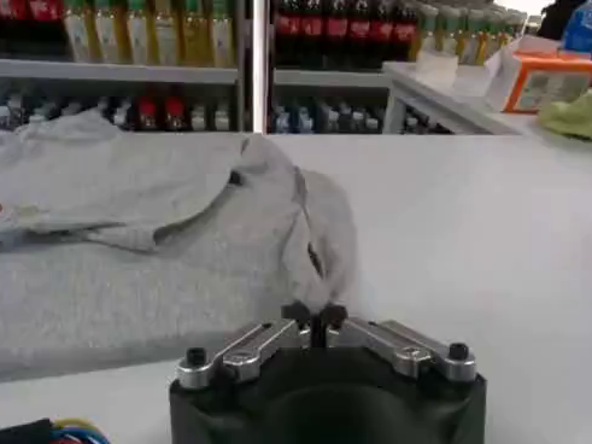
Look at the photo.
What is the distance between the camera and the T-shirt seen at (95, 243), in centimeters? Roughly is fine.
28 centimeters
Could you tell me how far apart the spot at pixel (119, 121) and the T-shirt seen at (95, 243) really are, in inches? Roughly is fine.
40 inches
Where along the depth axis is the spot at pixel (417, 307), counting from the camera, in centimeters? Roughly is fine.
26 centimeters
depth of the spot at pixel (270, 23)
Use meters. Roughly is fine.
1.05 meters
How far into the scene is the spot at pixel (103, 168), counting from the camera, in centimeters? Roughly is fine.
37 centimeters
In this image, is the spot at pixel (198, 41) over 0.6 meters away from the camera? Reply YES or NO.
YES
